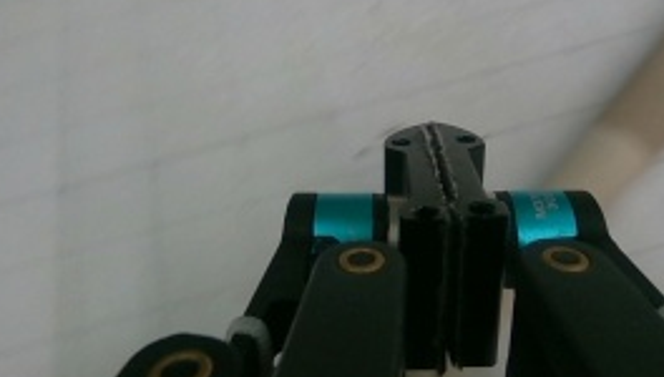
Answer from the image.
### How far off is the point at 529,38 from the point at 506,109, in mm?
26 millimetres

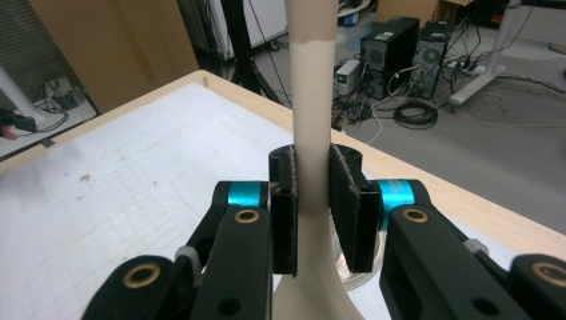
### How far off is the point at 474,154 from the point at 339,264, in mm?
1274 millimetres

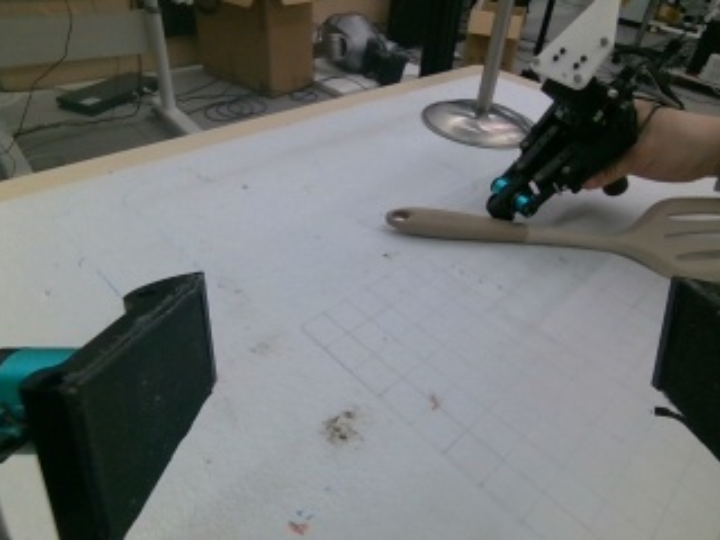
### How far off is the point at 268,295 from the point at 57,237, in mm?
171 millimetres

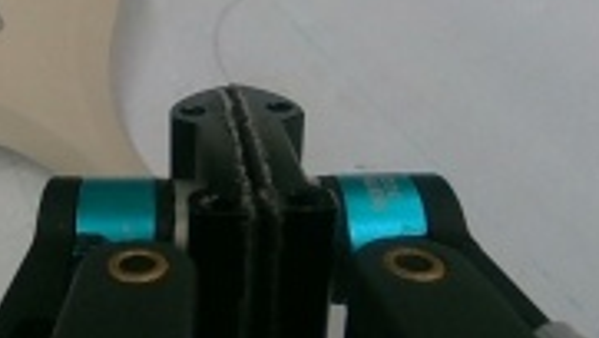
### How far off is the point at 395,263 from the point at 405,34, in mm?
124 millimetres

